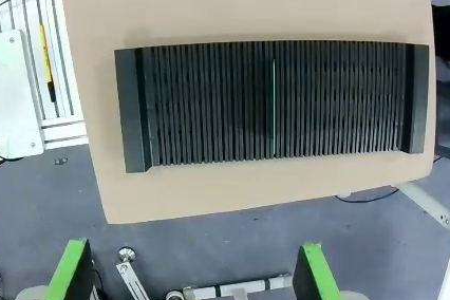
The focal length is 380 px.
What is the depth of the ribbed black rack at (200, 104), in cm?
58.2
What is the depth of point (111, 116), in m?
0.570
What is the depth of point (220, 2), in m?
0.527
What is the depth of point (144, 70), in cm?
53.0
